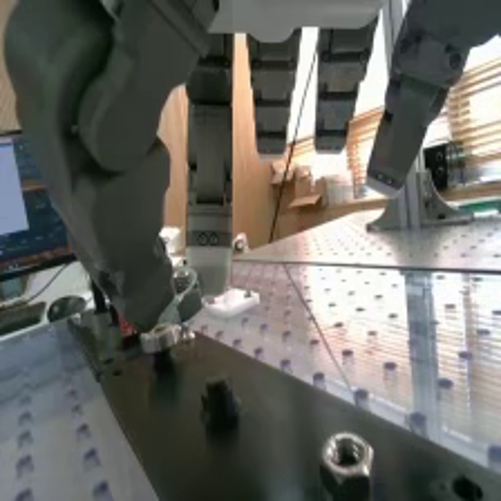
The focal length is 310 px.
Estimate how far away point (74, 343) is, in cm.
28.6
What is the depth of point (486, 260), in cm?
25.0
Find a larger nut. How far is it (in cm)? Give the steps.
Pixel: (347, 457)
Edge pixels: (320, 466), (370, 466)
Apparent span = 370 − 320 = 50 px
Actual span ≈ 1.2 cm
Depth = focal length × actual span / apparent span = 310 × 1.2 / 50 = 7.4 cm
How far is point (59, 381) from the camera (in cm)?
21.5
